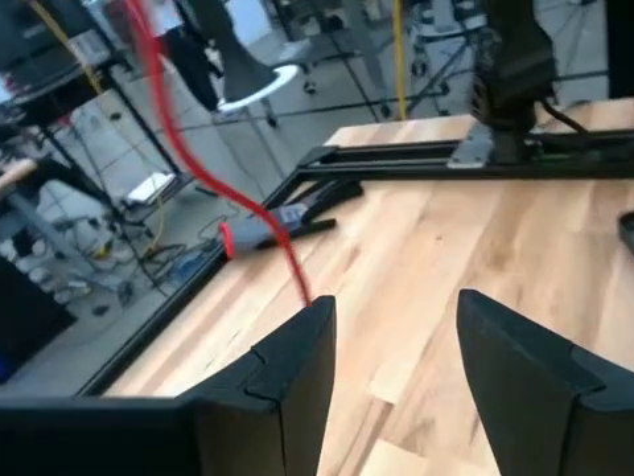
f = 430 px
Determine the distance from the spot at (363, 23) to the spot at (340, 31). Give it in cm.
approx. 81.3cm
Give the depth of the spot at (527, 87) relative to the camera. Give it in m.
approx. 0.439m
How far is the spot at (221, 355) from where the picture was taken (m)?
approx. 0.506m
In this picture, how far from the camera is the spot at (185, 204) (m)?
approx. 3.105m
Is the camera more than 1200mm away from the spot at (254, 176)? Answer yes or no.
yes
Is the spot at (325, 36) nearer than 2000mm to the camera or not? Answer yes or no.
no
